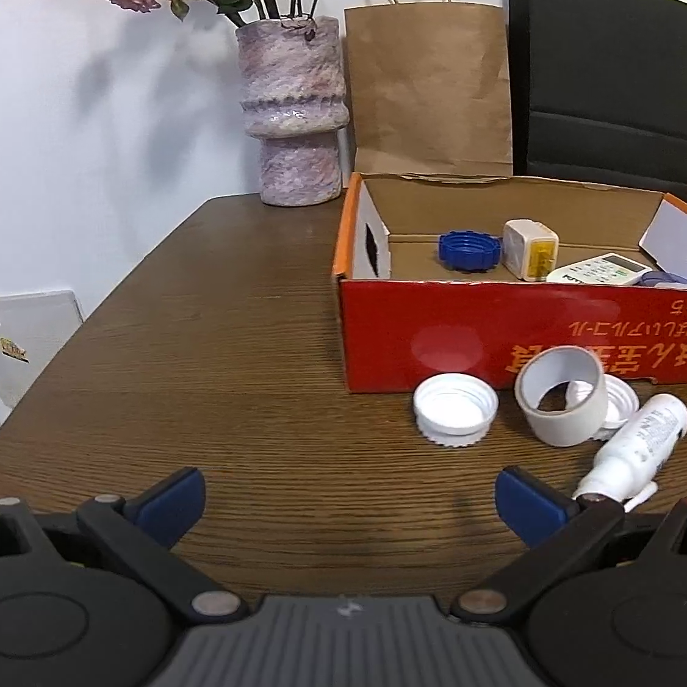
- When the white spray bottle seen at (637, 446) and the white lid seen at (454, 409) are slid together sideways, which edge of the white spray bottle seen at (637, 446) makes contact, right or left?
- left
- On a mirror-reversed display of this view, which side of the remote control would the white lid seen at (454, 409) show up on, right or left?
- right
